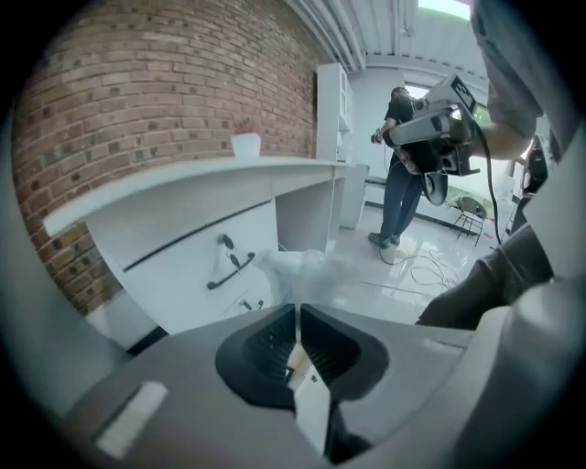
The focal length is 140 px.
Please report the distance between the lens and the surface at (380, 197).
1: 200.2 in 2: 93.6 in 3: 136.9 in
2: 93.6 in
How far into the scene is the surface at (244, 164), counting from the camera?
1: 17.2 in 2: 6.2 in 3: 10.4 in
2: 6.2 in
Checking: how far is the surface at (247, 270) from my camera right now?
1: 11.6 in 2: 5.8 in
1: 11.6 in
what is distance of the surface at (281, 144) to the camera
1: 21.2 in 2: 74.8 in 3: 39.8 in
3: 39.8 in
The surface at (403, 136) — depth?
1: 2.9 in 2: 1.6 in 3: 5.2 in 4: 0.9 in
3: 5.2 in
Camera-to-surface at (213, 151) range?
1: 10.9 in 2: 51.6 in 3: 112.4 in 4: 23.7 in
4: 23.7 in
